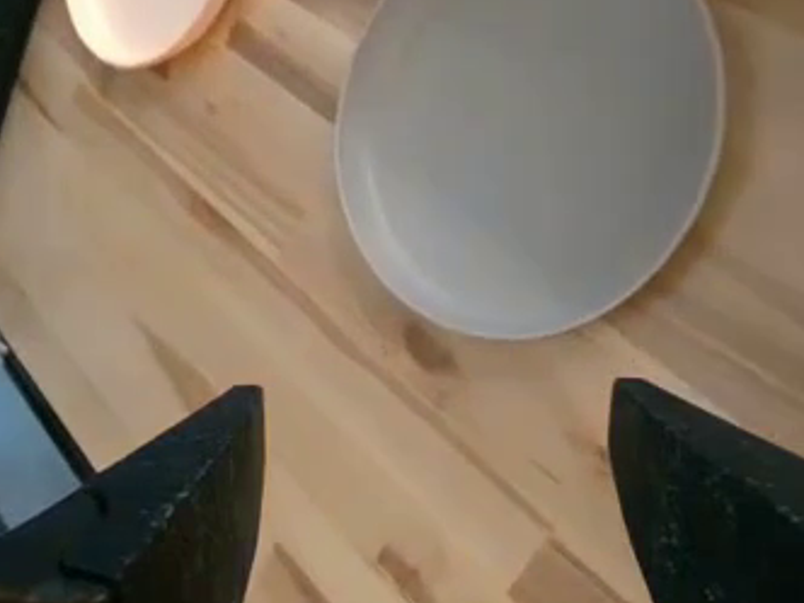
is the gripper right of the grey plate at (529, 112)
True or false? false
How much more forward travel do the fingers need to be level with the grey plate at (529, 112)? That'd be 266 millimetres.
